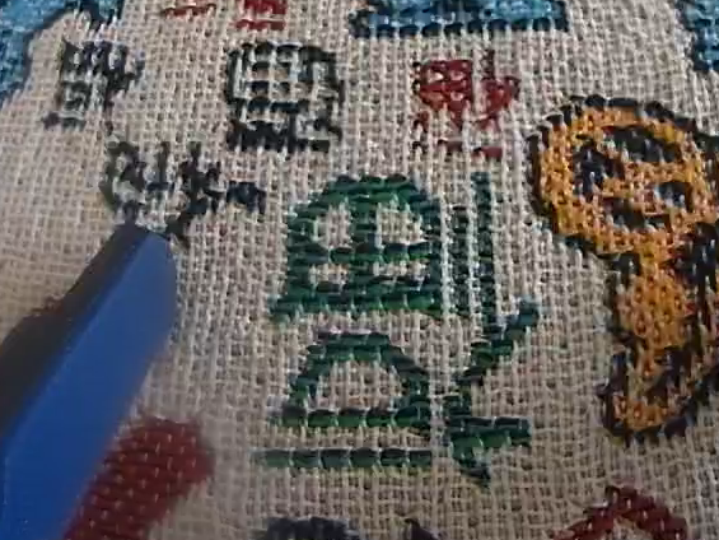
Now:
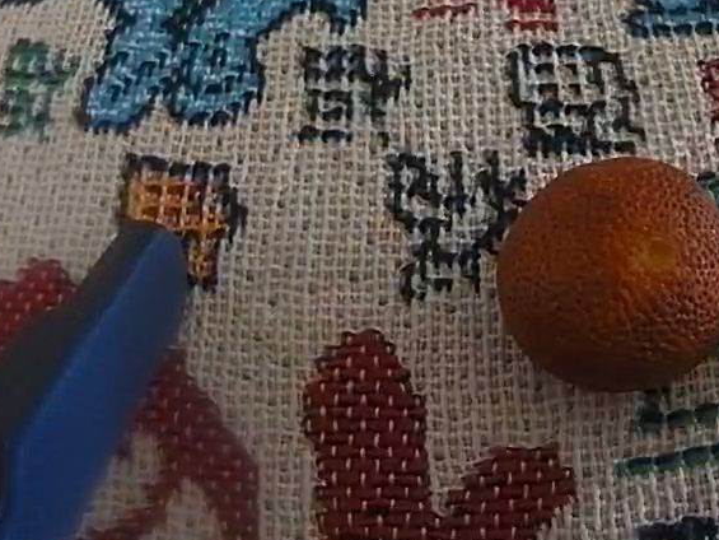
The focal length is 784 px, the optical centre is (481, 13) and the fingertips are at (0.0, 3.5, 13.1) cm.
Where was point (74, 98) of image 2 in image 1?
out of view
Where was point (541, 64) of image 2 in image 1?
[259, 62]
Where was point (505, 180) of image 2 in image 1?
[203, 171]
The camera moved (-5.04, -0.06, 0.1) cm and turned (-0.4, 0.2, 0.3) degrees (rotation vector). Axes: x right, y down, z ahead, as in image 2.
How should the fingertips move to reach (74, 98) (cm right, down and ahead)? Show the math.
Match in image 1: out of view, so can't triangulate
Depth ≈ 13.0 cm
Right of the camera ≈ -7.5 cm
Down from the camera ≈ 1.6 cm
From the fingertips = (right, down, depth) - fingertips = (-7.5, 1.6, 13.0) - (0.0, 3.5, 13.1) = (-7.5, -1.9, -0.1) cm
Is that point where the fingertips would close? no
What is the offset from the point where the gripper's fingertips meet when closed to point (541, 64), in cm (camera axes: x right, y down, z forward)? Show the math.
Match in image 1: (259, 62)
Lens distortion: small
Without the rotation = (259, 62) rotated by (0.4, -0.2, -0.3) degrees = (256, 58)
Shift in x = 256 - 541 = -285 px
Pixels from centre = 256 - 481 = -225 px
Depth = (focal length × move right - pixels from centre × move ahead) / shift = (784 × (-5.04) - (-225) × 0.1) / (-285) = (-3951.36 - (-22.5)) / (-285) = -3928.86 / (-285) = 13.8 cm
Right of the camera = (x - centre x) × depth / focal length = (541 - 481) × 13.8 / 784 = 1.1 cm
Down from the camera = (y - centre y) × depth / focal length = (64 - 13) × 13.8 / 784 = 0.9 cm
From the fingertips = (right, down, depth) - fingertips = (1.1, 0.9, 13.8) - (0.0, 3.5, 13.1) = (1.1, -2.6, 0.7) cm
Is that point where the fingertips would close? no
